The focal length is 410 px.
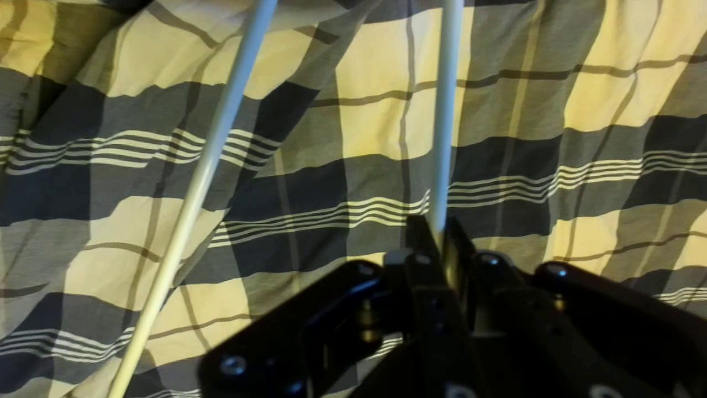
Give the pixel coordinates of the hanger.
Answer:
(446, 110)

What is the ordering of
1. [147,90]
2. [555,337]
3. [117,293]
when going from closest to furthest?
[555,337] < [147,90] < [117,293]

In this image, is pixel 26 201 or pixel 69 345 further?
pixel 69 345

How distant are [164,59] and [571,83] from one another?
0.423 metres

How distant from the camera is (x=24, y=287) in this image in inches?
15.75

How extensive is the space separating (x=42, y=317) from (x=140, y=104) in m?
0.322

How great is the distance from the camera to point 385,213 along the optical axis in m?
0.523

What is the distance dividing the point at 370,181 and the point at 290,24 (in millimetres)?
251

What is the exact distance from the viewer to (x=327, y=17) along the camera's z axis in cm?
27.1

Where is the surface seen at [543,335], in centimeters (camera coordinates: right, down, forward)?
(4.0, 2.9, 8.6)

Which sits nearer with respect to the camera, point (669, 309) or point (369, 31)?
point (669, 309)

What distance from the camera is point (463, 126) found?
47.8 centimetres

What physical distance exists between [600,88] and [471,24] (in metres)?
0.187

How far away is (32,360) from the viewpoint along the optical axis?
0.500 m

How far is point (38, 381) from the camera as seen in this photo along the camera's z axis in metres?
0.521

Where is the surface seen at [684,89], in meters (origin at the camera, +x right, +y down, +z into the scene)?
(0.410, -0.138, 0.507)

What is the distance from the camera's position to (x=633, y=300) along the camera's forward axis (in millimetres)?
106

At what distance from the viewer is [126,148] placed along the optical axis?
37.1cm
